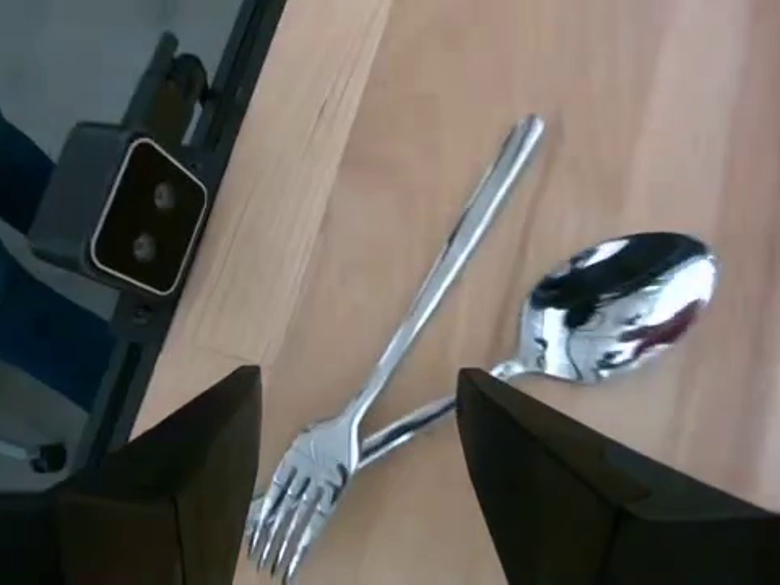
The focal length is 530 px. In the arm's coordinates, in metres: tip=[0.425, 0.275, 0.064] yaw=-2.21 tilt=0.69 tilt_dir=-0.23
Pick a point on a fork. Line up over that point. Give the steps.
Fork: at (322, 457)
Where the gripper would land: (406, 401)
Error right in the image ≈ -0.026 m
Error up in the image ≈ -0.017 m
Image right, in the arm's axes = (cos(yaw), sin(yaw)) = (cos(-2.21), sin(-2.21)) = (-0.597, -0.803)
Image up, in the arm's axes = (-sin(yaw), cos(yaw)) = (0.803, -0.597)
Move = error right × image right + error up × image up = -0.026 × (-0.597, -0.803) + (-0.017) × (0.803, -0.597) = (0.002, 0.031) m
Target = tip + move = (0.425, 0.275) + (0.002, 0.031) = (0.427, 0.306) m
Length of the move = √(0.002² + 0.031²) = 0.031 m
Lined up to begin with (within 0.02 m)? 0.031 ≥ 0.02, so no
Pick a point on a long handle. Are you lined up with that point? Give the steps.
Long handle: at (525, 137)
Where the gripper would land: (406, 401)
Error right in the image ≈ 0.043 m
Error up in the image ≈ 0.083 m
Image right, in the arm's axes = (cos(yaw), sin(yaw)) = (cos(-2.21), sin(-2.21)) = (-0.597, -0.803)
Image up, in the arm's axes = (-sin(yaw), cos(yaw)) = (0.803, -0.597)
Move = error right × image right + error up × image up = 0.043 × (-0.597, -0.803) + 0.083 × (0.803, -0.597) = (0.041, -0.084) m
Target = tip + move = (0.425, 0.275) + (0.041, -0.084) = (0.466, 0.191) m
Length of the move = √(0.041² + (-0.084)²) = 0.093 m
Lined up (within 0.02 m)? 0.093 ≥ 0.02, so no
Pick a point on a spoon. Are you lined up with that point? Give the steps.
Spoon: at (611, 307)
Where the gripper would land: (406, 401)
Error right in the image ≈ 0.059 m
Error up in the image ≈ 0.024 m
Image right, in the arm's axes = (cos(yaw), sin(yaw)) = (cos(-2.21), sin(-2.21)) = (-0.597, -0.803)
Image up, in the arm's axes = (-sin(yaw), cos(yaw)) = (0.803, -0.597)
Move = error right × image right + error up × image up = 0.059 × (-0.597, -0.803) + 0.024 × (0.803, -0.597) = (-0.016, -0.062) m
Target = tip + move = (0.425, 0.275) + (-0.016, -0.062) = (0.409, 0.213) m
Length of the move = √((-0.016)² + (-0.062)²) = 0.064 m
Lined up (within 0.02 m)? 0.064 ≥ 0.02, so no
